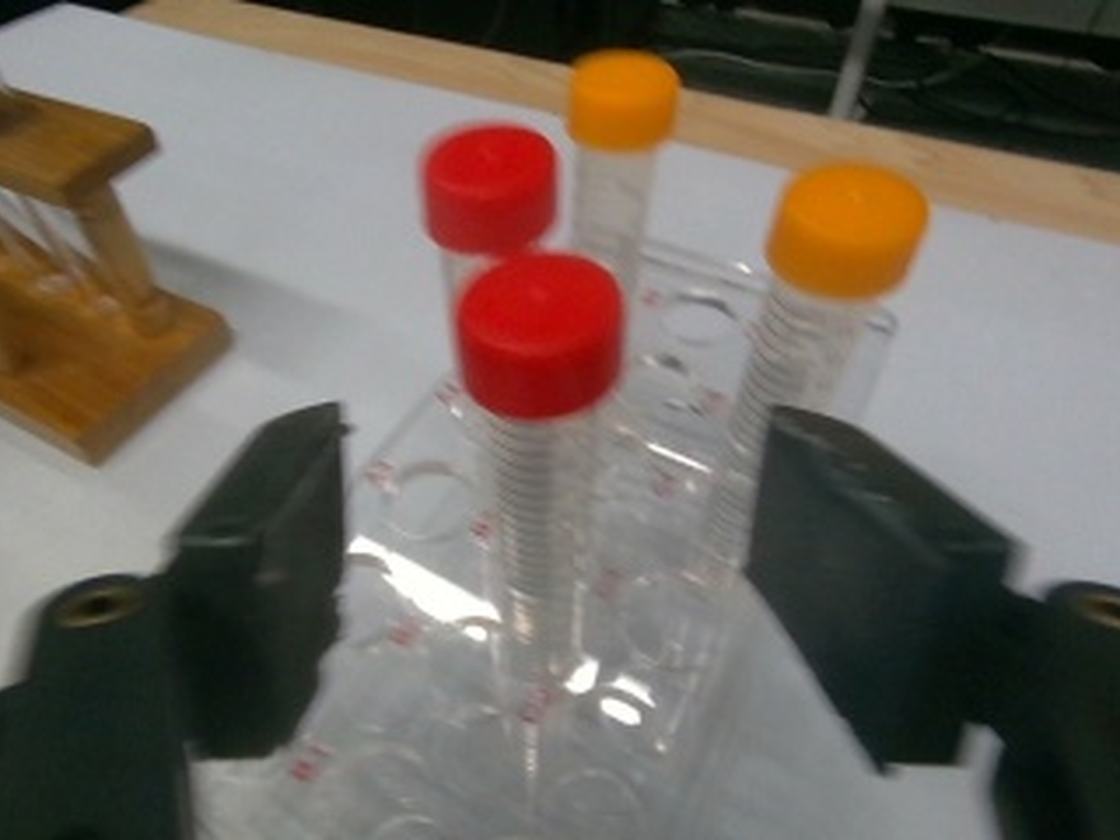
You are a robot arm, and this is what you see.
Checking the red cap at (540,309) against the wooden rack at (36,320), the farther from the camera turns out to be the wooden rack.
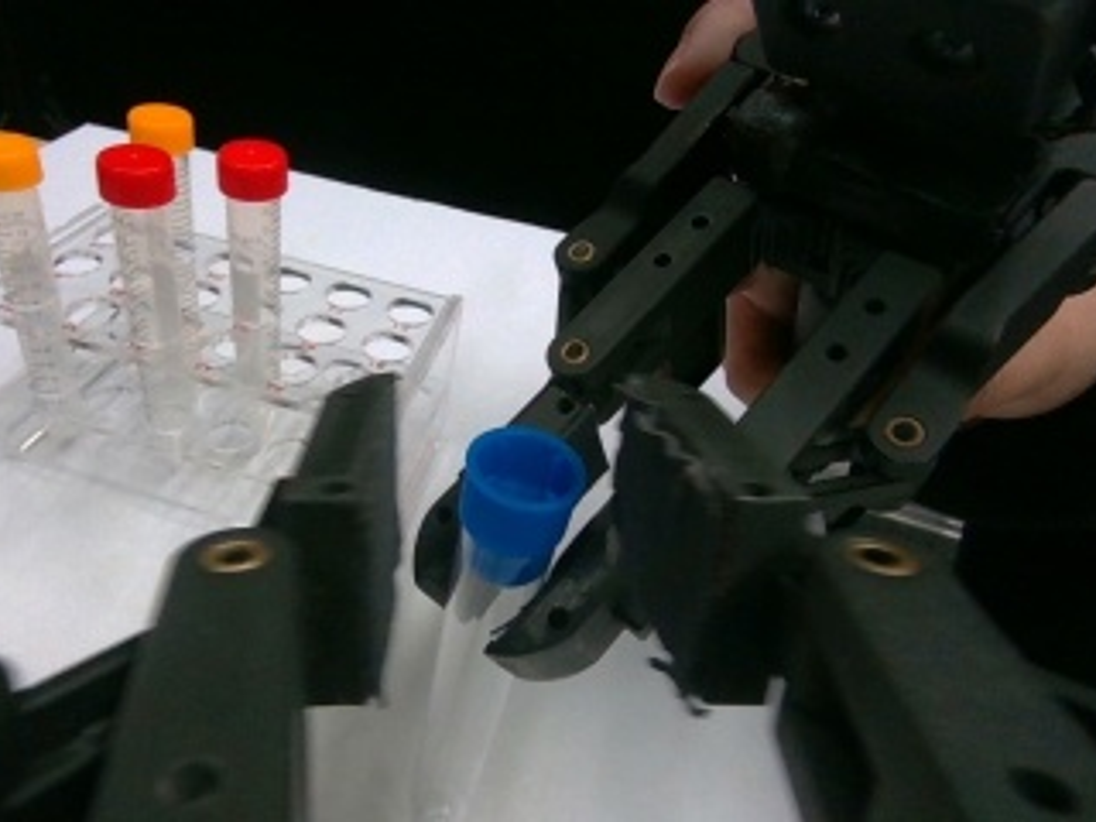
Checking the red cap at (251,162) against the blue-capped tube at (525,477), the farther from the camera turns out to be the red cap.
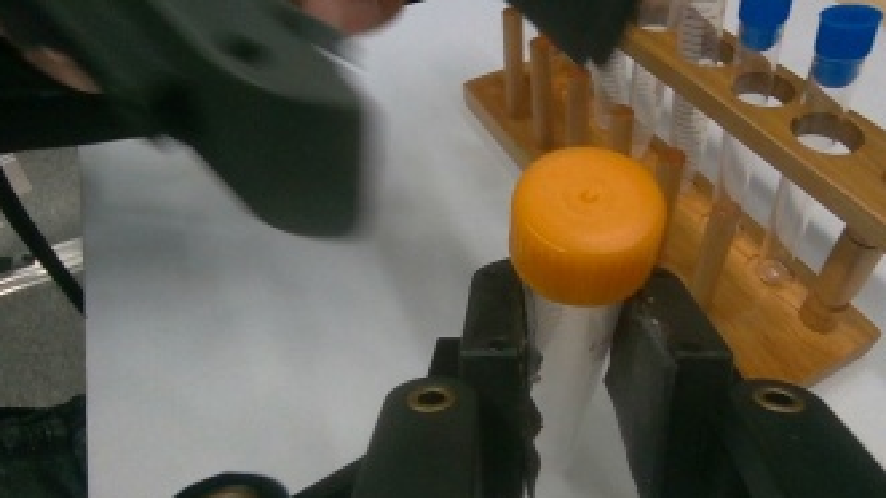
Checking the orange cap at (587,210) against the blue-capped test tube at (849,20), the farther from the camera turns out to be the blue-capped test tube.
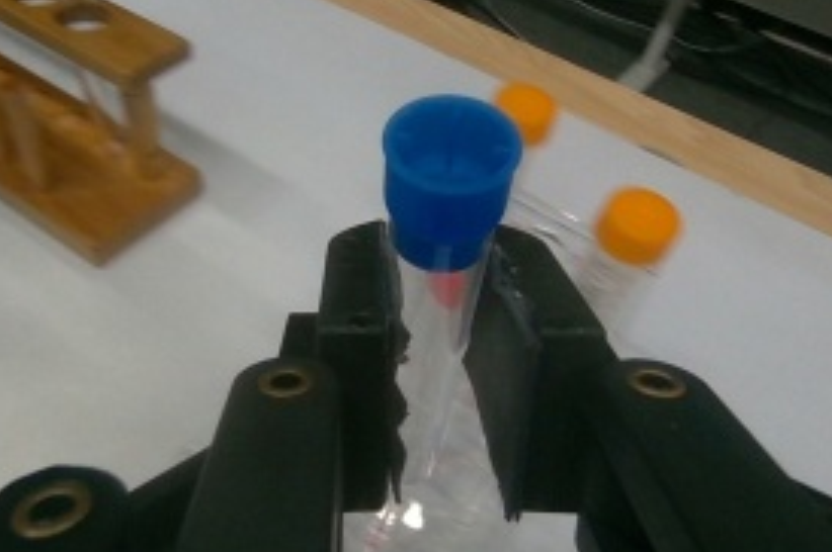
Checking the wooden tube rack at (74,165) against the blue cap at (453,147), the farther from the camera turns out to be the wooden tube rack.
